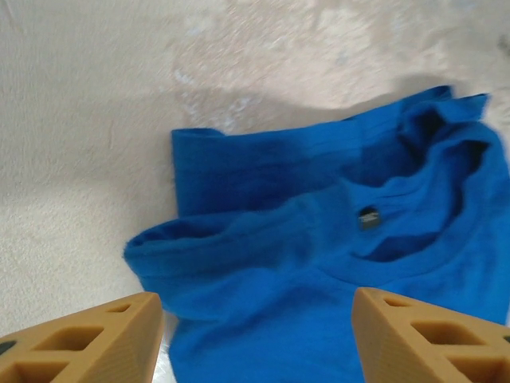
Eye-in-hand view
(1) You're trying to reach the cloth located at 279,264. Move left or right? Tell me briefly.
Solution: Horizontally, the cloth located at 279,264 is offset from the gripper to the right.
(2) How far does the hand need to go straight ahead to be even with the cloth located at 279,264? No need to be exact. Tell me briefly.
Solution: The axial distance from the jaws to the cloth located at 279,264 is 5 centimeters.
